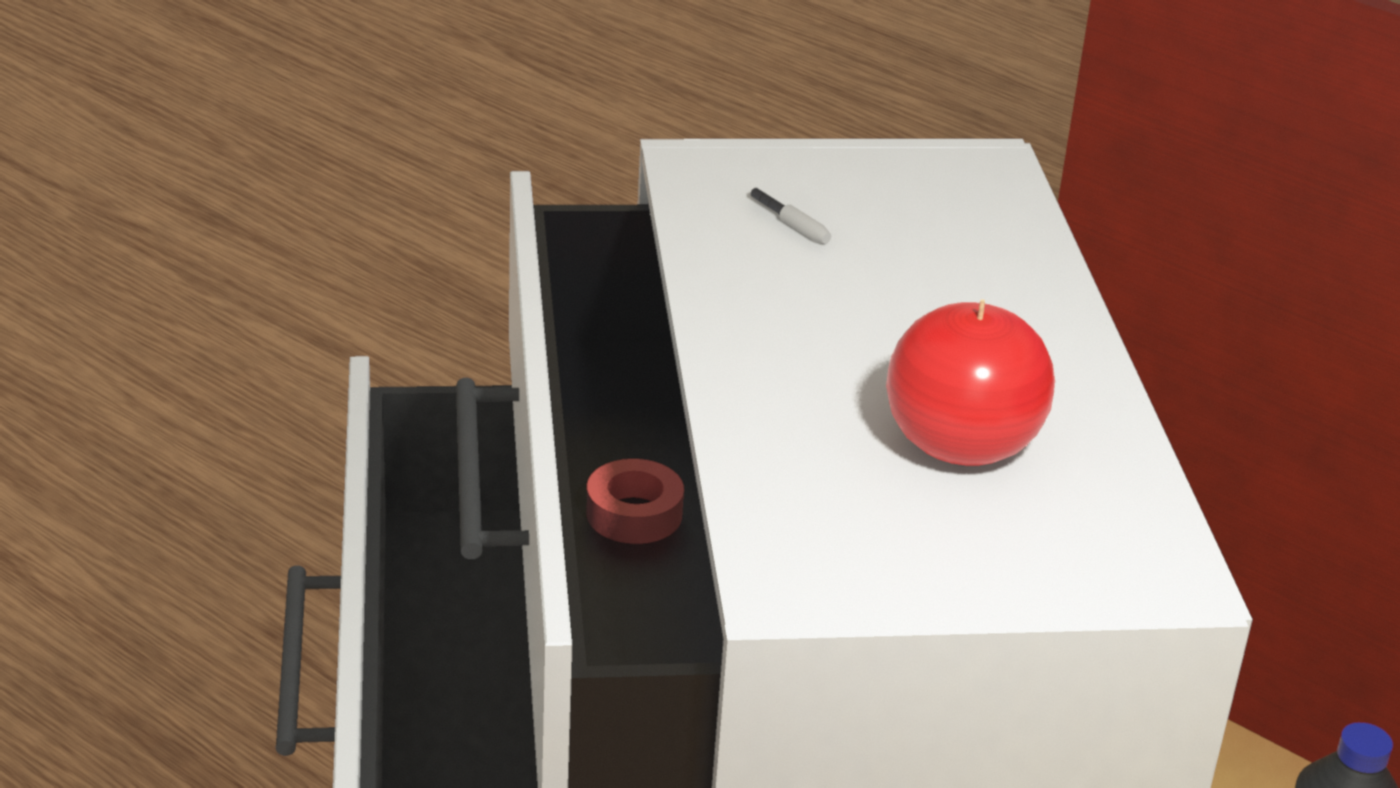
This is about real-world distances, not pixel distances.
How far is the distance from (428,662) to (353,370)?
19.2cm

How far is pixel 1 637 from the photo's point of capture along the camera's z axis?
2.759 metres

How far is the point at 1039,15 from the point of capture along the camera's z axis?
440.4 centimetres

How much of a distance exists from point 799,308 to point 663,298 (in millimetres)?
204

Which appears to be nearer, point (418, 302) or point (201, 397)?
point (201, 397)

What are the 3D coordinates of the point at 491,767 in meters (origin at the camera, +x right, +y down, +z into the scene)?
(-0.121, 0.216, 1.323)

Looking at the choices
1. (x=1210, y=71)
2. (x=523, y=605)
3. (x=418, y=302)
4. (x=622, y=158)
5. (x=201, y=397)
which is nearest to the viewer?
(x=523, y=605)

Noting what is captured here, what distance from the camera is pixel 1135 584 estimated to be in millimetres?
1071

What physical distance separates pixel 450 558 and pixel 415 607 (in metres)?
0.054

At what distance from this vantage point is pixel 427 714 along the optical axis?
135.7 centimetres

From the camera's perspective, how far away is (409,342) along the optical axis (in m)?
3.341

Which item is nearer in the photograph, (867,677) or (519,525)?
(867,677)

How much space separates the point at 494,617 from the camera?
143.4 centimetres

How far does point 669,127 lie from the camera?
155.12 inches

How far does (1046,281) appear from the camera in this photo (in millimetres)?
1294

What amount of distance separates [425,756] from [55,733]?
1.435 meters

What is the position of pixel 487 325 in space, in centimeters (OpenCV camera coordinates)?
(-31.5, -10.1, 339.0)

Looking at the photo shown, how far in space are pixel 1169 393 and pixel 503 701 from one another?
824 millimetres

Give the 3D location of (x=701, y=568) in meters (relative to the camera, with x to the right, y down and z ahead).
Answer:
(0.001, 0.097, 1.272)

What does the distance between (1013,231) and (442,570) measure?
0.427 meters

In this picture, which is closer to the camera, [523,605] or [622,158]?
[523,605]

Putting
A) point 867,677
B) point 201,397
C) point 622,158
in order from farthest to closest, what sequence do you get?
1. point 622,158
2. point 201,397
3. point 867,677

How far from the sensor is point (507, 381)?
3.271 m
